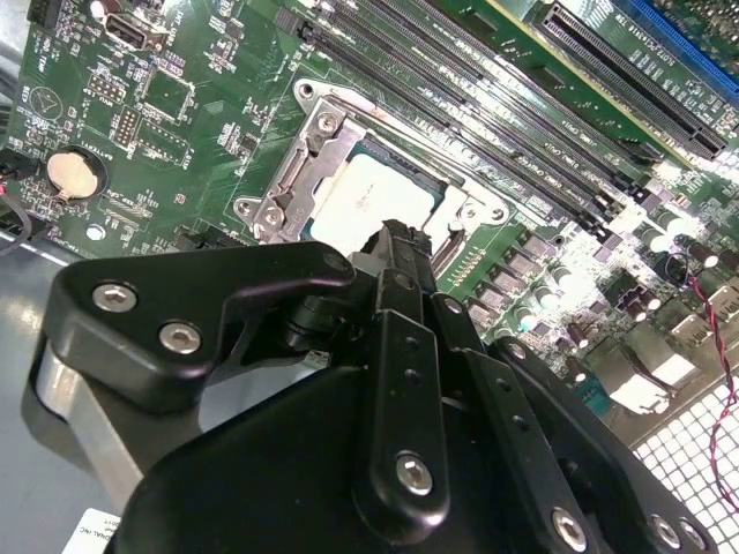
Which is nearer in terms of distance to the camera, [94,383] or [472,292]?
[94,383]

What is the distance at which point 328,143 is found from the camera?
178 mm

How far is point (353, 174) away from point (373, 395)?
123 millimetres

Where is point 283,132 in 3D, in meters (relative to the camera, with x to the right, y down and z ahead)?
(-0.033, -0.057, 0.182)

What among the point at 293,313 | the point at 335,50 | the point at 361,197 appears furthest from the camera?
the point at 361,197

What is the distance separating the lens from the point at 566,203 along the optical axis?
7.55 inches

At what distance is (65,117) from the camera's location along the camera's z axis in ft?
0.590

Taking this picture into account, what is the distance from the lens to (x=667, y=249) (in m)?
0.205

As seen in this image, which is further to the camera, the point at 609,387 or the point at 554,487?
the point at 609,387

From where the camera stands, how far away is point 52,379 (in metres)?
0.070

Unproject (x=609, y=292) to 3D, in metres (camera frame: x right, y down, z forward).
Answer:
(0.115, 0.008, 0.216)

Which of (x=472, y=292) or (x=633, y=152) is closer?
(x=633, y=152)

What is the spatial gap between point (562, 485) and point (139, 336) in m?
0.069

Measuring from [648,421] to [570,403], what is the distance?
0.149m

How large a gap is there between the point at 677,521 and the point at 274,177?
16.6cm

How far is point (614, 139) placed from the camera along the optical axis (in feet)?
0.566

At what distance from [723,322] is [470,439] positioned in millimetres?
189

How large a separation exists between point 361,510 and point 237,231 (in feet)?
0.532

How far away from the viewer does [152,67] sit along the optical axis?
0.171m

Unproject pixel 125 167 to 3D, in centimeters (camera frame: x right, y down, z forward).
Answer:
(-10.1, -4.5, 19.0)

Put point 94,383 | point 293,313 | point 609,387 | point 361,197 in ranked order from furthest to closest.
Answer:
1. point 609,387
2. point 361,197
3. point 293,313
4. point 94,383

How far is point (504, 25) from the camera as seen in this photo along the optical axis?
139 mm

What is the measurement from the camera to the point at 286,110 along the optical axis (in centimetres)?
17.8
